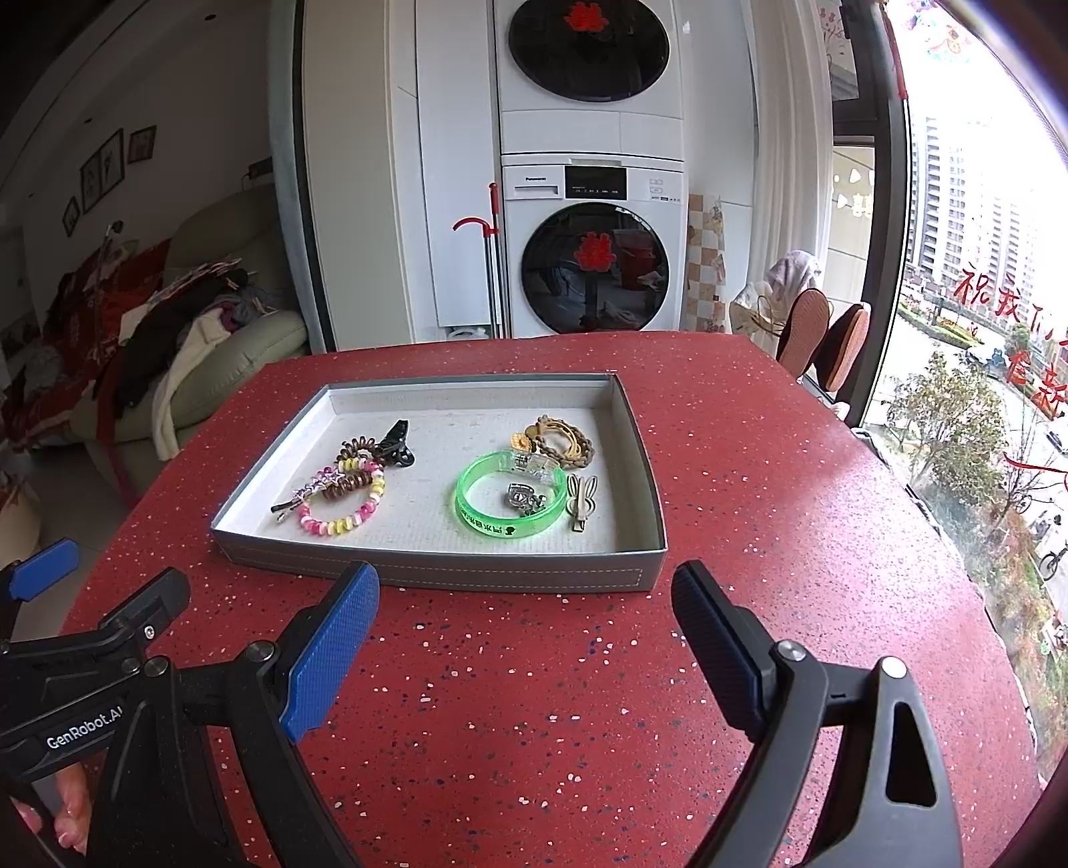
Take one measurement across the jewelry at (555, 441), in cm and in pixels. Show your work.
Actual span: about 5.7 cm
Opposite edges: (525, 430), (593, 455)
Span in pixels = sqrt((593 - 525)^2 + (455 - 430)^2) = 72 px
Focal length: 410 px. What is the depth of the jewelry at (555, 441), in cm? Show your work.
Distance from the camera = focal length * actual span / span in pixels = 410 * 5.7 / 72 = 32.5 cm
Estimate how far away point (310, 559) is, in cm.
21.8
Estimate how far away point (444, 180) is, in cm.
111.1
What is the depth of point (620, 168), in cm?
103.0
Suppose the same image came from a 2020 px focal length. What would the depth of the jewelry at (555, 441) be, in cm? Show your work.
Distance from the camera = focal length * actual span / span in pixels = 2020 * 5.7 / 72 = 159.9 cm
